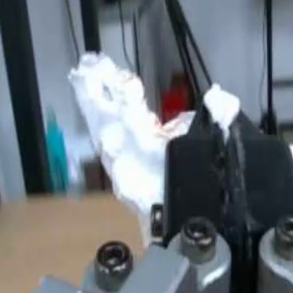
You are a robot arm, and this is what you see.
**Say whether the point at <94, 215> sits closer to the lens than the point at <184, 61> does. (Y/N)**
Y.

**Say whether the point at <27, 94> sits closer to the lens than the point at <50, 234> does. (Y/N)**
N.

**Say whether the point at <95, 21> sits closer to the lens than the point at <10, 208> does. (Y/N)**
N.

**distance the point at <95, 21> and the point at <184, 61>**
144.1 centimetres.

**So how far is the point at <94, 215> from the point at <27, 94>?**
26.0 centimetres.

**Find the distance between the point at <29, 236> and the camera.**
60.5 centimetres.

